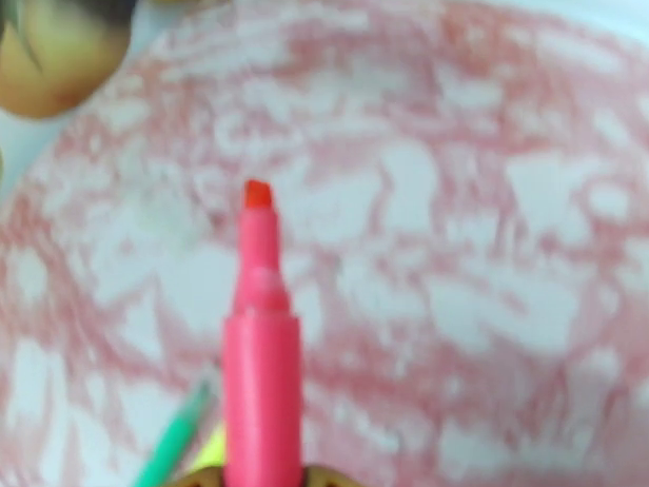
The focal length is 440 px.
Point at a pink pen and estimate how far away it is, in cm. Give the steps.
Position in the image: (261, 362)
Opposite edges: (224, 396), (301, 396)
Apparent size = 301 - 224 = 77 px
Real size ~ 1.4 cm
Depth = focal length * real size / apparent size = 440 * 1.4 / 77 = 8.0 cm
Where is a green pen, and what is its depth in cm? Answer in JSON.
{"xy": [173, 444], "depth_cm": 22.4}
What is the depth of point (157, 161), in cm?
38.4
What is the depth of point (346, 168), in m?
0.292
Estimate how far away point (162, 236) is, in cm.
32.8
